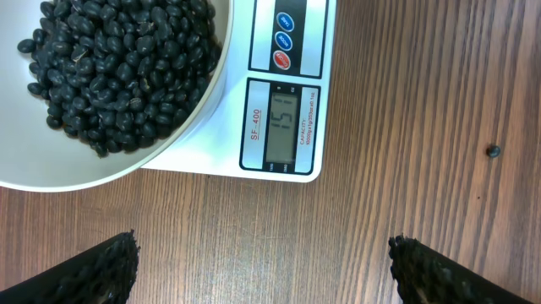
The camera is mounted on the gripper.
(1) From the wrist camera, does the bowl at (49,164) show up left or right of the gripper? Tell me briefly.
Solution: Should be left.
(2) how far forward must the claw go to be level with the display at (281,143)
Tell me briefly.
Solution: Approx. 116 millimetres.
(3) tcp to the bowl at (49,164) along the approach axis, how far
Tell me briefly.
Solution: 60 millimetres.
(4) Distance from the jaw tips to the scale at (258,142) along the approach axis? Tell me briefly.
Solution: About 115 millimetres, forward only.
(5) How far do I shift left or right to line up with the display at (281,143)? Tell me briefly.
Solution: Roughly 7 millimetres to the right for the display at (281,143).
